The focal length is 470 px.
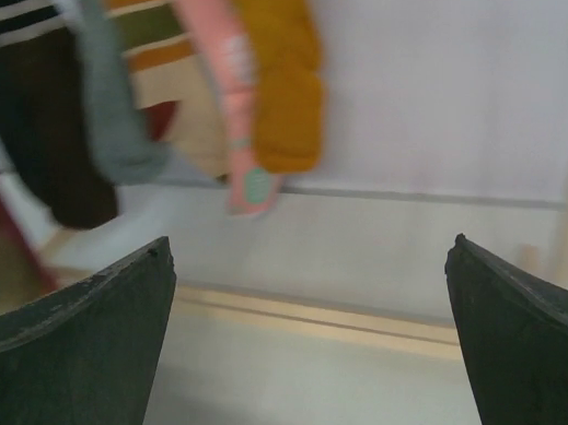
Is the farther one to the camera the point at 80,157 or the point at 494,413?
the point at 80,157

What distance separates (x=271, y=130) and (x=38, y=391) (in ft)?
1.410

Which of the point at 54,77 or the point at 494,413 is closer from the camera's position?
the point at 494,413

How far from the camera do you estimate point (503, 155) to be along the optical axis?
21.67 inches

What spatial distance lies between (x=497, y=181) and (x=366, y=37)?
0.247 metres

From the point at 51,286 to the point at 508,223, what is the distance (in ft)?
1.813

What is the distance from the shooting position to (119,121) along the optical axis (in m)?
0.503

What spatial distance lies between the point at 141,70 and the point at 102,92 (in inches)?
2.02

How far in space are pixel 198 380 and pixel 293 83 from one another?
0.304 meters

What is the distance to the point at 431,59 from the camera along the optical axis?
1.634 ft

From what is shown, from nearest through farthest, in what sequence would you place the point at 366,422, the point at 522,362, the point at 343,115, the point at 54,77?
the point at 522,362 < the point at 366,422 < the point at 54,77 < the point at 343,115

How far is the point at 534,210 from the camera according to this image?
0.550 m

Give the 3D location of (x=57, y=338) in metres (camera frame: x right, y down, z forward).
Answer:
(-0.038, 0.021, 0.083)

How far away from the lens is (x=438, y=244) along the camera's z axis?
53.6cm

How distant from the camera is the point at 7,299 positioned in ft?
1.678

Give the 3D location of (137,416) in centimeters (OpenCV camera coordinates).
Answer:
(-3.6, 5.0, 12.1)

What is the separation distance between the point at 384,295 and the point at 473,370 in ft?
1.253

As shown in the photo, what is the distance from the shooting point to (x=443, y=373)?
16.55 inches

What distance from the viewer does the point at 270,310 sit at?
500 mm

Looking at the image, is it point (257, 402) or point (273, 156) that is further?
point (273, 156)

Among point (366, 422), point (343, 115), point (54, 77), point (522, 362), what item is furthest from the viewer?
point (343, 115)

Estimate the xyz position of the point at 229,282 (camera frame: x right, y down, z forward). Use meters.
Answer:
(-0.062, 0.080, 0.552)

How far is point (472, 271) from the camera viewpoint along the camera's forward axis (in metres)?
0.122
